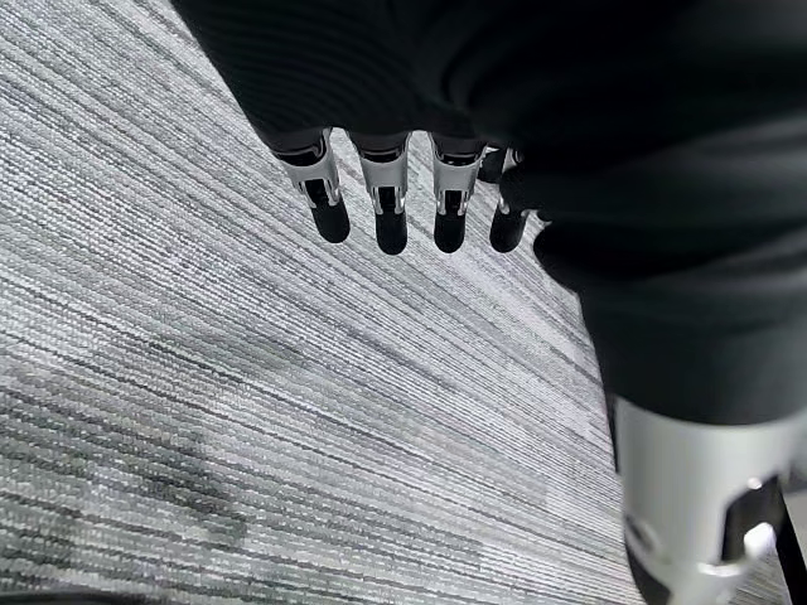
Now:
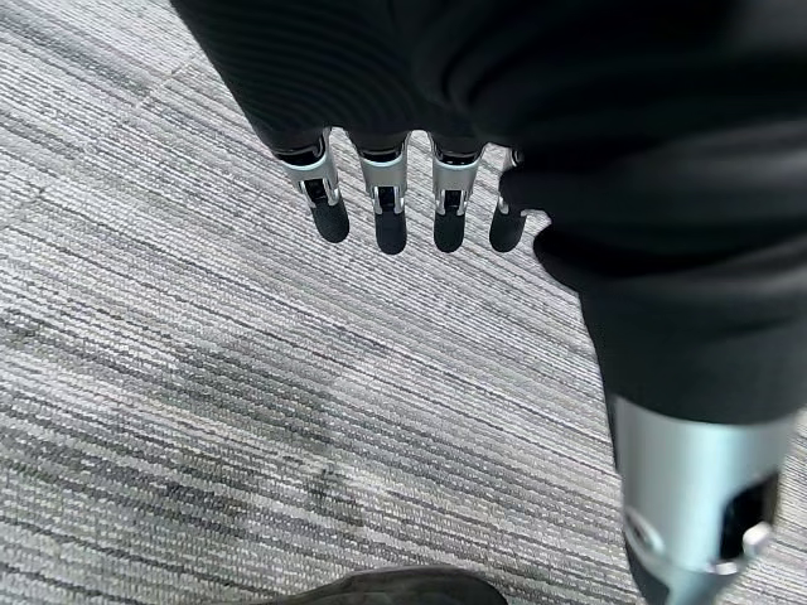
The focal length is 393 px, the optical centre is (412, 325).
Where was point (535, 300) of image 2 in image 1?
[318, 277]
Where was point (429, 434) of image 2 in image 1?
[100, 419]
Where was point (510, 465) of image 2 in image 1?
[225, 460]
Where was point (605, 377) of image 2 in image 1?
on the gripper
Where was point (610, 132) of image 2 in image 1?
on the gripper
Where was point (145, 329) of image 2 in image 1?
out of view
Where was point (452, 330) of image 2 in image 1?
[182, 294]
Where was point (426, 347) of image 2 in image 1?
[132, 309]
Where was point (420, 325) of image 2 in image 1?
[130, 282]
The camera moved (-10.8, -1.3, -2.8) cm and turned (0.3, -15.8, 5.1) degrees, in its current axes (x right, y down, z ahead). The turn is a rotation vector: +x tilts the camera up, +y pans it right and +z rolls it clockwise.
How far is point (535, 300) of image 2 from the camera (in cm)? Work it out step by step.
Match in image 1: (318, 277)
Lens distortion: small
With the camera's turn undone = (318, 277) rotated by (-0.3, 15.8, -5.1) degrees = (424, 284)
Parallax in x = 424 - 535 = -111 px
Pixels from centre = 424 - 412 = 12 px
Depth = (focal length * move right - pixels from centre * move ahead) / parallax = (393 * (-10.8) - 12 * (-2.8)) / (-111) = (-4244.4 - (-33.6)) / (-111) = -4210.8 / (-111) = 37.9 cm
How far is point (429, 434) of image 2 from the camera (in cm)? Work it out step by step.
Match in image 1: (100, 419)
Lens distortion: small
With the camera's turn undone = (100, 419) rotated by (-0.3, 15.8, -5.1) degrees = (255, 426)
Parallax in x = 255 - 429 = -174 px
Pixels from centre = 255 - 412 = -157 px
Depth = (focal length * move right - pixels from centre * move ahead) / parallax = (393 * (-10.8) - (-157) * (-2.8)) / (-174) = (-4244.4 - 439.6) / (-174) = -4684 / (-174) = 26.9 cm
